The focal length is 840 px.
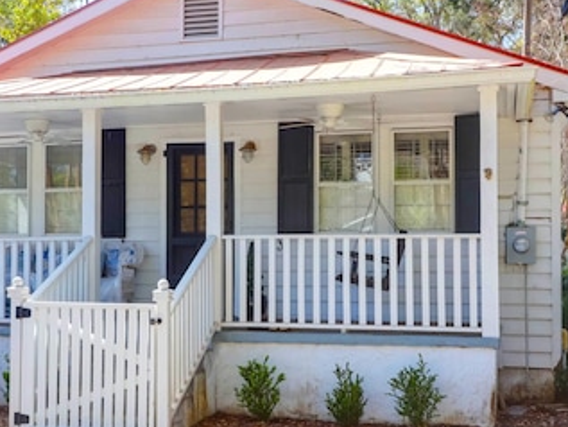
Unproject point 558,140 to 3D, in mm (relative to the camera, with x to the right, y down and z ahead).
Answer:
(2759, -728, 8804)

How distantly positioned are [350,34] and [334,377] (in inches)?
157

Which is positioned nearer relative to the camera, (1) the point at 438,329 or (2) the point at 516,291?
(1) the point at 438,329

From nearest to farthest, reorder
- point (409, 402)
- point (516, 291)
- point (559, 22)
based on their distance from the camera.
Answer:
point (409, 402) < point (516, 291) < point (559, 22)

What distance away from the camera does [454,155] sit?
892 centimetres

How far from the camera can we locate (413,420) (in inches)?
277

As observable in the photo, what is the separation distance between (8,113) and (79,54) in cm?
200

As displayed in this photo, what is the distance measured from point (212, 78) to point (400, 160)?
2325 mm

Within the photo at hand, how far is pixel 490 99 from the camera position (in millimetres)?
7223

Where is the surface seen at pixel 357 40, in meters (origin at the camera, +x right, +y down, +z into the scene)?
(0.80, -1.90, 9.45)

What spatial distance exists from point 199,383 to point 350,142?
3.37m

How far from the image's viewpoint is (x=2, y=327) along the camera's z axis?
7.98 meters

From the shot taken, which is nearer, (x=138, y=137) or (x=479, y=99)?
(x=479, y=99)

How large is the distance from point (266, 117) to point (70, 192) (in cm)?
262

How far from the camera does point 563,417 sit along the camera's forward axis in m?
7.90

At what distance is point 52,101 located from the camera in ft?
26.0

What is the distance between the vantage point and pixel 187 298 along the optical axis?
22.8 feet

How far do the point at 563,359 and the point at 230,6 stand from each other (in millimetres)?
5421

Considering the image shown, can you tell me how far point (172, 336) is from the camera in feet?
21.6

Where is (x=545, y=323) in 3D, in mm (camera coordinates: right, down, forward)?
(2630, 1119, 8712)

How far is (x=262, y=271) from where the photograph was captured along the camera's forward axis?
8.59 metres

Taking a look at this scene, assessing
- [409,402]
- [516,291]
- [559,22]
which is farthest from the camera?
[559,22]

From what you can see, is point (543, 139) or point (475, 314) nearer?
point (475, 314)
